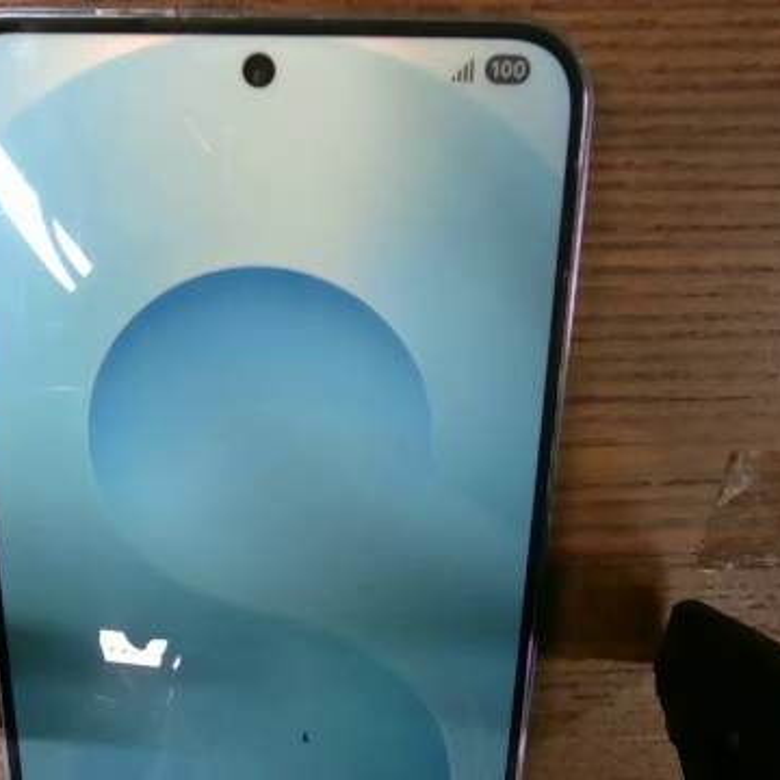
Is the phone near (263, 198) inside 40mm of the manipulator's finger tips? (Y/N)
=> N
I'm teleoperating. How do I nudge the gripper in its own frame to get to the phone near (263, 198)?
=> left: 6mm, then up: 57mm, then forward: 8mm
